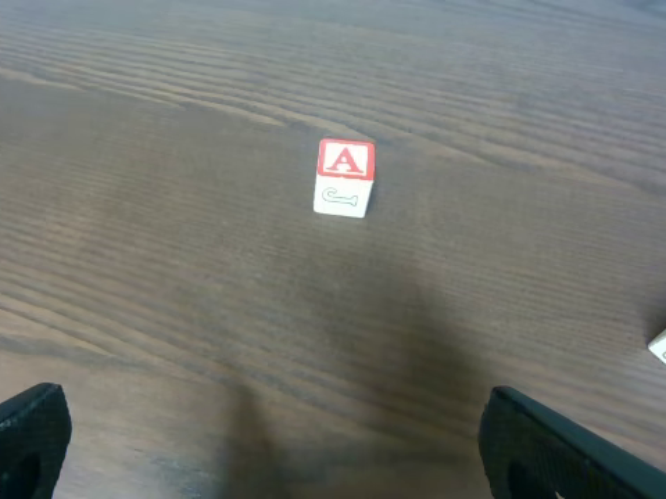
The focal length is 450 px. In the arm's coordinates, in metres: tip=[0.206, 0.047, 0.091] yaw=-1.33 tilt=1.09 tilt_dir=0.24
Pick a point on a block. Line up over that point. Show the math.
Block: at (346, 160)
Spot straight below the gripper: (268, 489)
Error right in the image ~ 0.041 m
Error up in the image ~ 0.154 m
Image right, in the arm's axes = (cos(yaw), sin(yaw)) = (cos(-1.33), sin(-1.33)) = (0.238, -0.971)
Image up, in the arm's axes = (-sin(yaw), cos(yaw)) = (0.971, 0.238)
Move = error right * image right + error up * image up = 0.041 * (0.238, -0.971) + 0.154 * (0.971, 0.238) = (0.159, -0.003) m
Target = tip + move = (0.206, 0.047) + (0.159, -0.003) = (0.365, 0.044) m
Distance to move = sqrt(0.159**2 + (-0.003)**2) = 0.159 m
Already lined up (within 0.02 m)? 0.159 >= 0.02, so no
